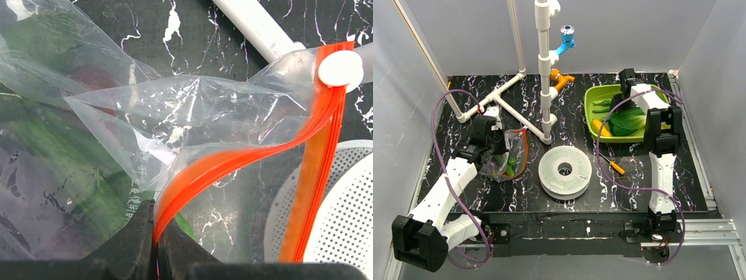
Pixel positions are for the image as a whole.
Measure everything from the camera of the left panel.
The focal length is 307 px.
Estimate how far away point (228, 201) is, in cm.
29.1
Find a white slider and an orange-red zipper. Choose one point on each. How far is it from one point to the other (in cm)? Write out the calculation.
White slider: pixel (341, 68), depth ≈ 12.4 cm
Orange-red zipper: pixel (233, 162), depth ≈ 12.3 cm
Gap in the image plane ≈ 5.9 cm
Depth gap = 12.4 - 12.3 = 0.1 cm
Total distance = √(gap in the image plane² + depth gap²) = √(5.9² + 0.1²) = 5.9 cm
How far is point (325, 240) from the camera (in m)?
0.233
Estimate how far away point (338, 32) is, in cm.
28.9
